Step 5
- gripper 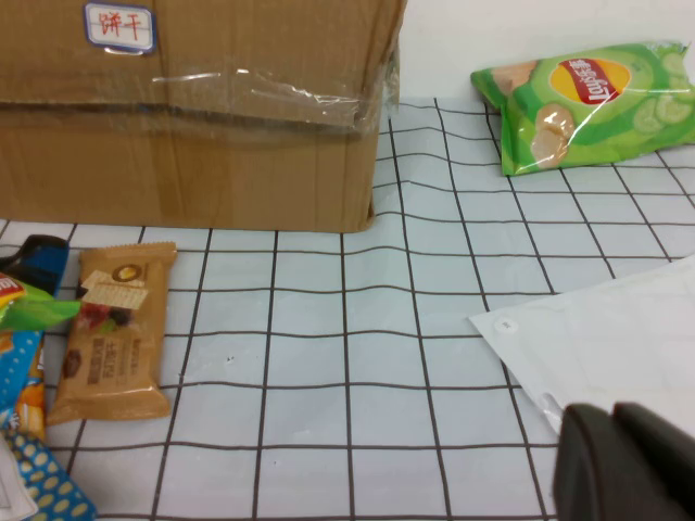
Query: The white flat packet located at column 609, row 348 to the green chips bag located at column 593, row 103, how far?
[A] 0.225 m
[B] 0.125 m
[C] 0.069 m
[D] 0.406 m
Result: [A] 0.225 m
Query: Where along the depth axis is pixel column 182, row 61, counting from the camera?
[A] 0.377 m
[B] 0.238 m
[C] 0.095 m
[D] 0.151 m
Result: [A] 0.377 m
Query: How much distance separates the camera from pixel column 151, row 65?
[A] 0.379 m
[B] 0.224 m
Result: [A] 0.379 m
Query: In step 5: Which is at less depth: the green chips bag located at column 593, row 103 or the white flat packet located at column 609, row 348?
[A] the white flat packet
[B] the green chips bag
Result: [A] the white flat packet
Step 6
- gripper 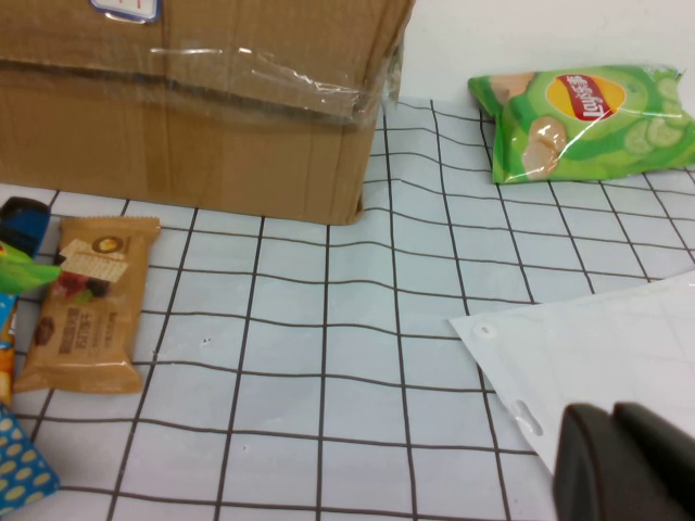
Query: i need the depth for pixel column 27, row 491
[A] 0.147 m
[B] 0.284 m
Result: [B] 0.284 m
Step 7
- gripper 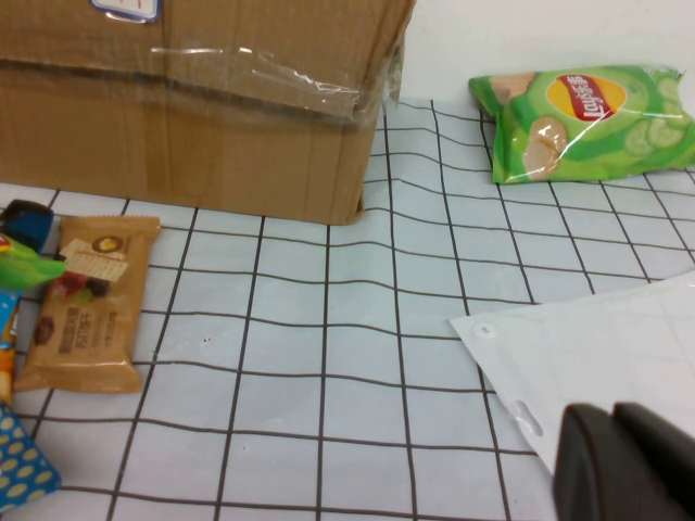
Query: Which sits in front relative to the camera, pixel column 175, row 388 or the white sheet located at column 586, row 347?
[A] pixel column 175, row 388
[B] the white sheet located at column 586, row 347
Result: [A] pixel column 175, row 388
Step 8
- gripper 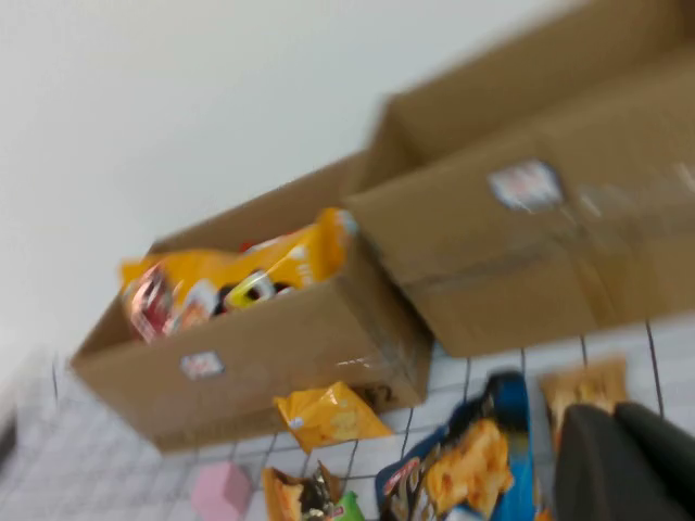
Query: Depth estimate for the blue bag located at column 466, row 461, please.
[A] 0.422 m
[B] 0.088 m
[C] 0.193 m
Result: [A] 0.422 m
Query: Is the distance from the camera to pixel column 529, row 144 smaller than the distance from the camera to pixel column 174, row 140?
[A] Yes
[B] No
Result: [A] Yes
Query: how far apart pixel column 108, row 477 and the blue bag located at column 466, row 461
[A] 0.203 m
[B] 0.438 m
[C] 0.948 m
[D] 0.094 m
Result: [B] 0.438 m
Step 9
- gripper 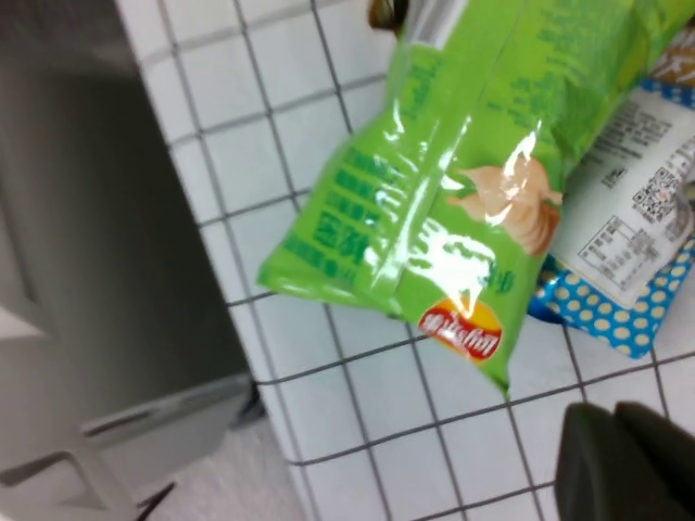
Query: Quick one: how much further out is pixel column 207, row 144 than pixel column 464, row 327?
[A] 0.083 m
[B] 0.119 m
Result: [A] 0.083 m
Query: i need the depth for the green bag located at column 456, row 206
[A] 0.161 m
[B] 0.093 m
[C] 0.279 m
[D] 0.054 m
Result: [C] 0.279 m
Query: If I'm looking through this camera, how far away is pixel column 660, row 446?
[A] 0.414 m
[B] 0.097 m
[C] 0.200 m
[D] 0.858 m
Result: [B] 0.097 m
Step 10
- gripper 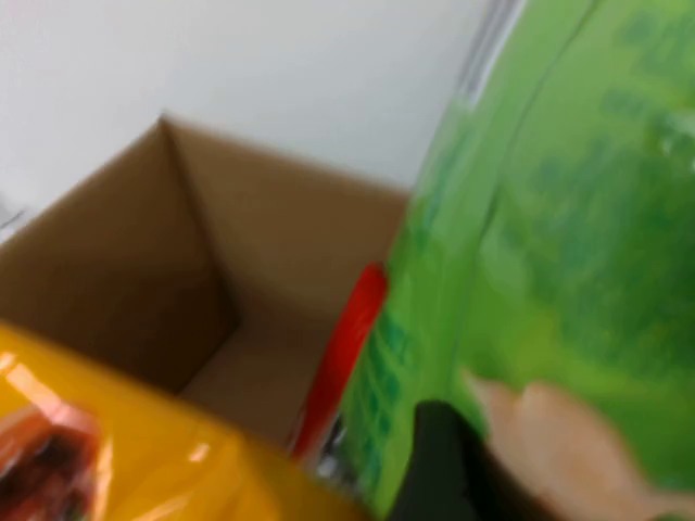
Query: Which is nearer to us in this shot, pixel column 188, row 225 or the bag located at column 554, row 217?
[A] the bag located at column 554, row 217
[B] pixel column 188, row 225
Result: [A] the bag located at column 554, row 217
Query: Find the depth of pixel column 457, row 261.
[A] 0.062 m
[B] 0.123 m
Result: [B] 0.123 m
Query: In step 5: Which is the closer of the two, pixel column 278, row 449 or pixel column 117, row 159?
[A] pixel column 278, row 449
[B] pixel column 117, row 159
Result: [A] pixel column 278, row 449
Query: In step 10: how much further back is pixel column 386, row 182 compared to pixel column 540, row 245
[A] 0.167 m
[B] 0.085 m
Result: [A] 0.167 m
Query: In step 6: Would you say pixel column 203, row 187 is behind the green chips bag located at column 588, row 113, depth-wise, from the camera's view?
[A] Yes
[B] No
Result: [B] No
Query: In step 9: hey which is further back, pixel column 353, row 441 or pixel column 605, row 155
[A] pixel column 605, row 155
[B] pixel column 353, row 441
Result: [B] pixel column 353, row 441
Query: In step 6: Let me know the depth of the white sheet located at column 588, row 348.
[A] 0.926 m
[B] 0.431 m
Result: [B] 0.431 m
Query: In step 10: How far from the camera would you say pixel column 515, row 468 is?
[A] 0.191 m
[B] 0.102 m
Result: [B] 0.102 m
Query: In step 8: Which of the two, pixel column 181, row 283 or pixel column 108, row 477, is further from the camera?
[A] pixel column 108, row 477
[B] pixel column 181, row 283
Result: [A] pixel column 108, row 477
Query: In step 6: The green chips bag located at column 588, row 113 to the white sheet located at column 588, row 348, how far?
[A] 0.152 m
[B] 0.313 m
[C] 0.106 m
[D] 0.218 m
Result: [D] 0.218 m
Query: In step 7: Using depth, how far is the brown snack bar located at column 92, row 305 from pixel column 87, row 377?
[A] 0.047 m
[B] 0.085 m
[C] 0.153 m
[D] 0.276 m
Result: [A] 0.047 m
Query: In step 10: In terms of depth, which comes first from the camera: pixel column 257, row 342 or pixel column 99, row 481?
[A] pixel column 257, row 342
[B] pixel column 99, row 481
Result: [B] pixel column 99, row 481
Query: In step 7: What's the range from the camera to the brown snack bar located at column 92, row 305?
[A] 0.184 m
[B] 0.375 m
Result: [B] 0.375 m
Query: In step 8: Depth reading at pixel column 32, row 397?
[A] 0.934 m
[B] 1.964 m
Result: [A] 0.934 m
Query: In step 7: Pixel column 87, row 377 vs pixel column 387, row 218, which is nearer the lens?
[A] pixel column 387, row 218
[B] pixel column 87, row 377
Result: [B] pixel column 87, row 377
